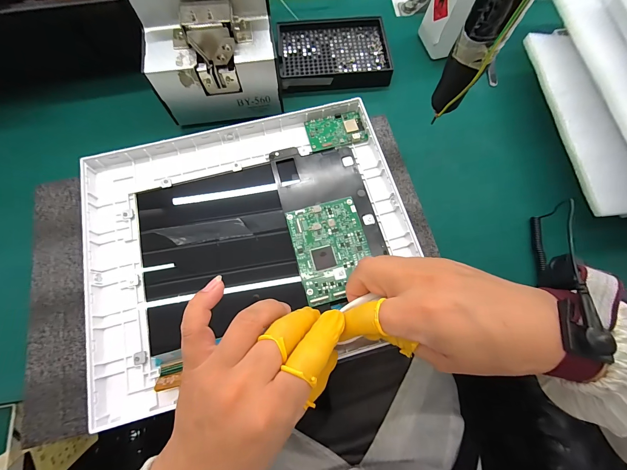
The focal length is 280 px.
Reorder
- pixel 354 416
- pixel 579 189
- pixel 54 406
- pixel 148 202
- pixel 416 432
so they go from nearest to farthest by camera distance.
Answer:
1. pixel 54 406
2. pixel 579 189
3. pixel 416 432
4. pixel 354 416
5. pixel 148 202

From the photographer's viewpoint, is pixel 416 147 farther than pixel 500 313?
Yes

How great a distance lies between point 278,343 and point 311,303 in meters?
0.084

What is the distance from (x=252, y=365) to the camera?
0.543 ft

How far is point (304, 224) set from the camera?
0.274 m

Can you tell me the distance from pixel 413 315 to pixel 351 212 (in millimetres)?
131

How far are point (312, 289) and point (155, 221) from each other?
2.695 ft

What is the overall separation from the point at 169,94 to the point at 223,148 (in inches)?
2.79

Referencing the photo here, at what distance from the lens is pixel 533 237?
0.977ft

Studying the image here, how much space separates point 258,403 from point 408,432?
0.311 metres

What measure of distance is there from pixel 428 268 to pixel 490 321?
46 millimetres

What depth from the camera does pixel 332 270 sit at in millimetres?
261

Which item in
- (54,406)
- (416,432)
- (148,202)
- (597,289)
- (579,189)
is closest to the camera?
(597,289)

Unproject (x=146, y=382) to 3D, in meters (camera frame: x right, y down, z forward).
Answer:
(-0.145, 0.128, 0.242)

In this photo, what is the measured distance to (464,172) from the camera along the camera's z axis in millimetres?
319

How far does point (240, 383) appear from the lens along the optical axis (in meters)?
0.160

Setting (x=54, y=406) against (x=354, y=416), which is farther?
(x=354, y=416)

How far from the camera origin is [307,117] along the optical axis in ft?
1.030

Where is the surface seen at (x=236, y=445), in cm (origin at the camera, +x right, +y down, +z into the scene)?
(-4.2, 11.4, 15.1)

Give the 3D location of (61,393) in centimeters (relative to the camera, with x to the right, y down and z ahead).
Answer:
(-22.0, 13.9, 24.4)

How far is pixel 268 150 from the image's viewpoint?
307 millimetres

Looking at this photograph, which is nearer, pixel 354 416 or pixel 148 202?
pixel 354 416

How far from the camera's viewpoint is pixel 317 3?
0.411 m
